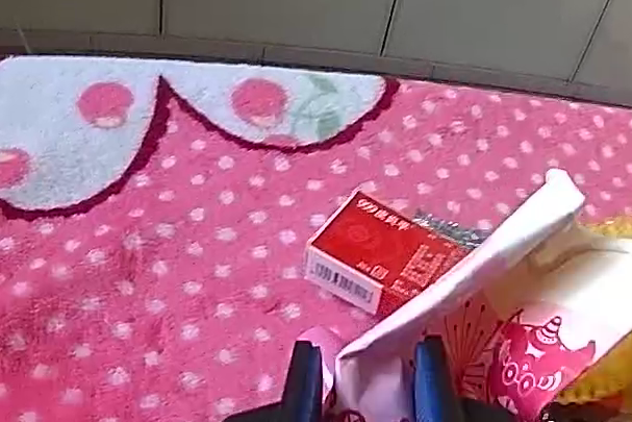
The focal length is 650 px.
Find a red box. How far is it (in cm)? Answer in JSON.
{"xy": [377, 259], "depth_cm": 25.0}
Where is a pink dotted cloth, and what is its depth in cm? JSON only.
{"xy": [76, 348], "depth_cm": 22.5}
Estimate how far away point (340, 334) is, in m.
0.26
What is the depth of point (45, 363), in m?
0.22
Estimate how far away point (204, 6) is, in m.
1.03
